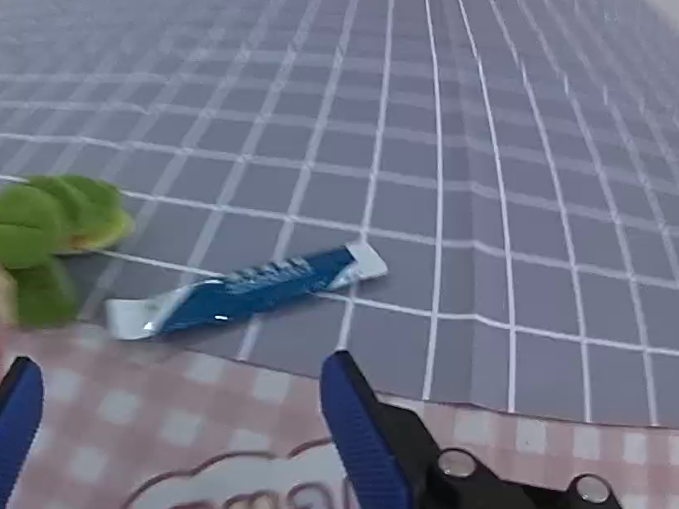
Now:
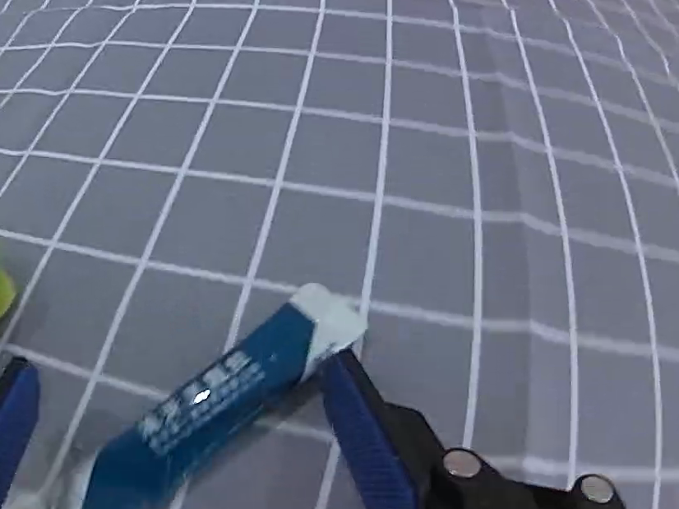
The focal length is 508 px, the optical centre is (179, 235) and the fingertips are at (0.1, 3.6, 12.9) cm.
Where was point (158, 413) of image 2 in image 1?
[240, 272]
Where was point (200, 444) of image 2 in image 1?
[270, 293]
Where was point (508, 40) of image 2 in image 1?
[475, 84]
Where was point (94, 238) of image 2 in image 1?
[183, 195]
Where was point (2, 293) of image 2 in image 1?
[123, 223]
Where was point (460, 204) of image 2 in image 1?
[430, 176]
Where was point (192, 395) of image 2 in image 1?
[265, 269]
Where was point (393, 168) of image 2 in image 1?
[384, 158]
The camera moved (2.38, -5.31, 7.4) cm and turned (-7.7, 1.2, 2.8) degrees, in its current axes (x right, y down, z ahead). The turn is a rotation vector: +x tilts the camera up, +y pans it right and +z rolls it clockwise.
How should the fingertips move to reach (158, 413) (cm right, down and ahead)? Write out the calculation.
In image 1: (240, 272)
Lens distortion: small
Without the rotation = (240, 272) rotated by (7.7, -1.2, -2.8) degrees = (229, 201)
Shift in y = 201 - 413 = -212 px
Pixels from centre = 201 - 235 = -34 px
Depth = (focal length × move down - pixels from centre × move ahead) / shift = (508 × (-5.31) - (-34) × 7.4) / (-212) = (-2697.48 - (-251.6)) / (-212) = -2445.88 / (-212) = 11.5 cm
Right of the camera ≈ -0.5 cm
Down from the camera ≈ 4.3 cm
Offset = (right, down, depth) - fingertips = (-0.5, 4.3, 11.5) - (0.1, 3.6, 12.9) = (-0.6, 0.7, -1.4) cm
If I closed now, would that point be between the fingertips? yes
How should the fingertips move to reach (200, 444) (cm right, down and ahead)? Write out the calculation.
In image 1: (270, 293)
Lens distortion: small
Without the rotation = (270, 293) rotated by (7.7, -1.2, -2.8) degrees = (260, 220)
Shift in y = 220 - 444 = -224 px
Pixels from centre = 220 - 235 = -15 px
Depth = (focal length × move down - pixels from centre × move ahead) / shift = (508 × (-5.31) - (-15) × 7.4) / (-224) = (-2697.48 - (-111)) / (-224) = -2586.48 / (-224) = 11.5 cm
Right of the camera ≈ 0.5 cm
Down from the camera ≈ 5.1 cm
Offset = (right, down, depth) - fingertips = (0.5, 5.1, 11.5) - (0.1, 3.6, 12.9) = (0.4, 1.5, -1.4) cm
If I closed now, would that point be between the fingertips? maybe
